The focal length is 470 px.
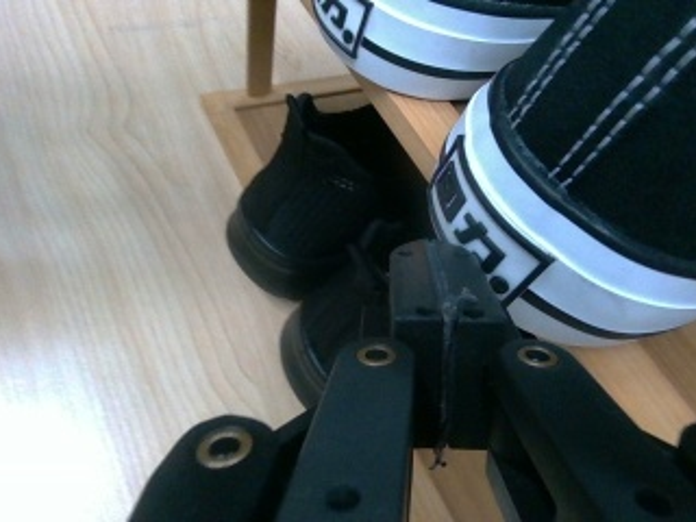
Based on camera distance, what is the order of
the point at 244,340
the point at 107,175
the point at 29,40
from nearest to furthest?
1. the point at 244,340
2. the point at 107,175
3. the point at 29,40

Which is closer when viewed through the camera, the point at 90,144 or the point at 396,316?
the point at 396,316

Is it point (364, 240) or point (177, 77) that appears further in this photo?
point (177, 77)

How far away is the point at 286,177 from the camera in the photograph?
245 millimetres

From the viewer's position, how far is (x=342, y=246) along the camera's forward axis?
269mm

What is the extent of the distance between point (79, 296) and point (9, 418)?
0.237 ft

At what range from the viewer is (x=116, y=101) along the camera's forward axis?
1.236 feet

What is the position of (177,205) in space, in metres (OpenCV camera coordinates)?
(-0.118, -0.039, 0.339)

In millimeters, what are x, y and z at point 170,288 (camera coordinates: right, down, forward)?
(-111, 17, 306)

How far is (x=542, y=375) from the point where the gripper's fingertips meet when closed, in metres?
0.045

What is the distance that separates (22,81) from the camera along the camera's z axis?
0.368m

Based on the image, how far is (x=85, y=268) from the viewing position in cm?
30.2

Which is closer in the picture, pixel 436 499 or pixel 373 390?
pixel 373 390

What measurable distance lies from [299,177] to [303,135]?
0.079ft

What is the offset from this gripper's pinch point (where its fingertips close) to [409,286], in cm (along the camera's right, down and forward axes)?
(-0.5, -0.4, -1.8)

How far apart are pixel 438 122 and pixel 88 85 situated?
339 mm

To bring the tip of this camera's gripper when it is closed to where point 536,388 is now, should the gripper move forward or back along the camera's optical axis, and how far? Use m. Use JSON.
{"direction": "back", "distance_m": 0.046}

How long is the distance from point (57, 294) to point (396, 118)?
24.1 cm

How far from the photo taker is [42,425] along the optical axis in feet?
0.830

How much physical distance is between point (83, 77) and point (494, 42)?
36.0 centimetres

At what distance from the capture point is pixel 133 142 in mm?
359

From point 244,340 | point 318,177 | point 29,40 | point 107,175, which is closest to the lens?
point 318,177

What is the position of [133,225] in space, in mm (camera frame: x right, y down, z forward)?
(-142, -24, 324)

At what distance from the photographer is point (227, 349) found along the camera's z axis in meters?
0.292

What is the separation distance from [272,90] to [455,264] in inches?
13.57

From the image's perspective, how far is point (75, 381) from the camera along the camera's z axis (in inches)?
10.51

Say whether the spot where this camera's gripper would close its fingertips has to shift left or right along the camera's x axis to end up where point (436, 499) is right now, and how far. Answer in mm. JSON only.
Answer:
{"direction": "right", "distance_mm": 34}
